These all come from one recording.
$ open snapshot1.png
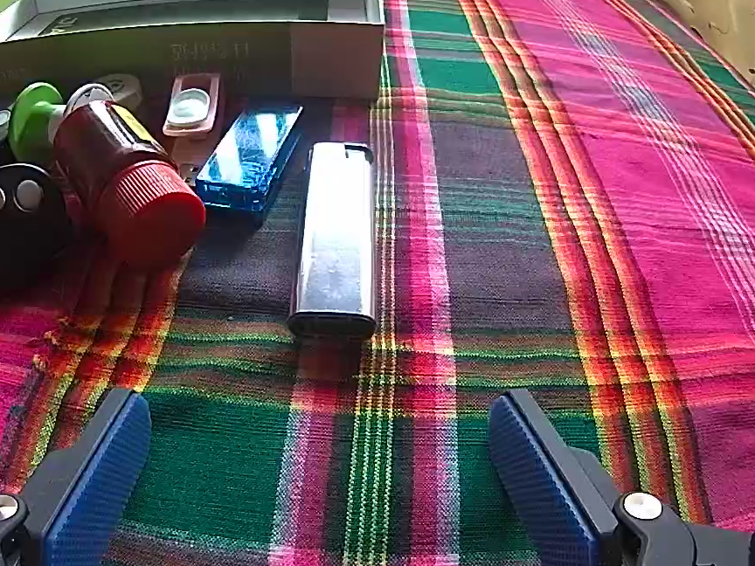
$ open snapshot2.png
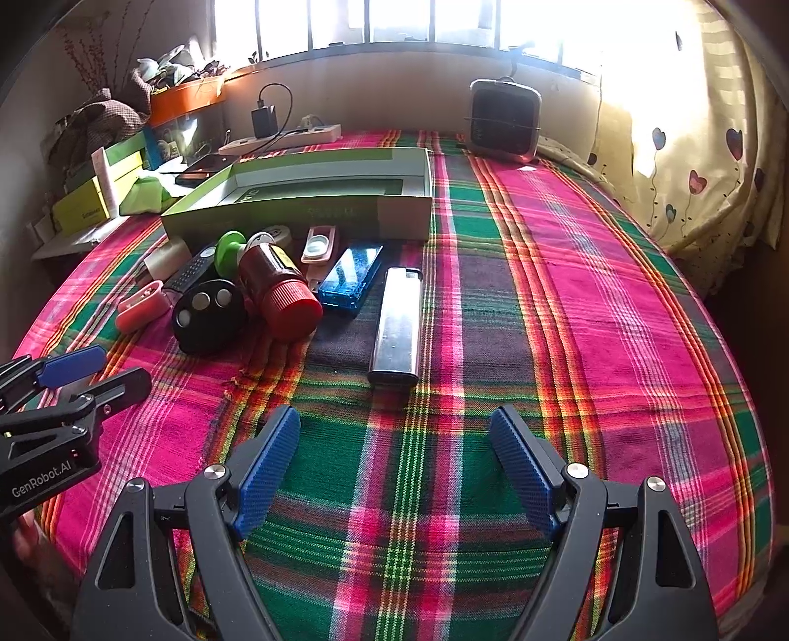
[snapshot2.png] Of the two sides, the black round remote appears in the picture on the left.
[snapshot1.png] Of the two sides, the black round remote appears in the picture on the left.
